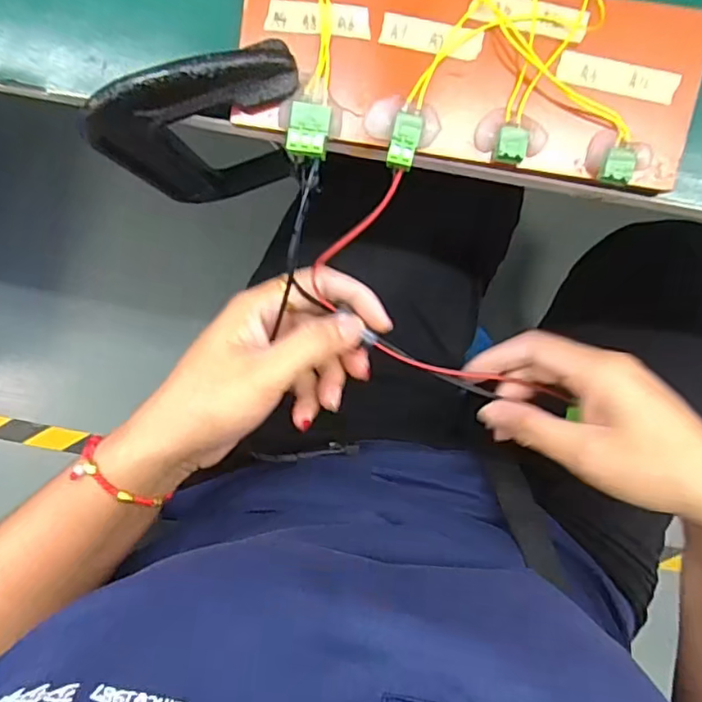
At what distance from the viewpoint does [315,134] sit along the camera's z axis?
0.246 metres

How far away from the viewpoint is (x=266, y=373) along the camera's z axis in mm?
283

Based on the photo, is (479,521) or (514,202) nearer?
(479,521)

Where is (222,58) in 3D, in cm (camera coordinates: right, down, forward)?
(-5.1, -11.6, 23.1)

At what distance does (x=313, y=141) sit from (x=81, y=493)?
20.9 cm

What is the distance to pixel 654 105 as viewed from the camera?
0.823 feet

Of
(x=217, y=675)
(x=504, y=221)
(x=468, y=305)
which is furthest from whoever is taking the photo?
(x=504, y=221)

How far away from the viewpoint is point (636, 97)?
251mm

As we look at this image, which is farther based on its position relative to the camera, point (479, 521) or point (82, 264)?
point (82, 264)

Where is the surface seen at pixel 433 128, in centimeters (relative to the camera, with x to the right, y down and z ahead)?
(3.6, -9.7, 25.6)

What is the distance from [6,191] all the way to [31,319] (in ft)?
0.730

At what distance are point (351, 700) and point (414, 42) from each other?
0.844 ft

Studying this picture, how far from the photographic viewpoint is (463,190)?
1.469 feet

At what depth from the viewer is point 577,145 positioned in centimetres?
25.6

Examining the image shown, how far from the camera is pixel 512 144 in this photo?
0.248 metres

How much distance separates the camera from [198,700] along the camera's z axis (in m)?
0.168

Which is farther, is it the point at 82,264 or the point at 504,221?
the point at 82,264

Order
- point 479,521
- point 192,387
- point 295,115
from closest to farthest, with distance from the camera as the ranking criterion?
point 295,115
point 192,387
point 479,521

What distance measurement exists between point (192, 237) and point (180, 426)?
739 mm

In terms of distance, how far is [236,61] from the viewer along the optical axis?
0.233 metres

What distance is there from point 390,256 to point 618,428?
19.6 centimetres

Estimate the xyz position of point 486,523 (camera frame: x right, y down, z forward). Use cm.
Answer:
(8.7, 11.1, 36.7)

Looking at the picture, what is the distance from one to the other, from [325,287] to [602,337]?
355 millimetres
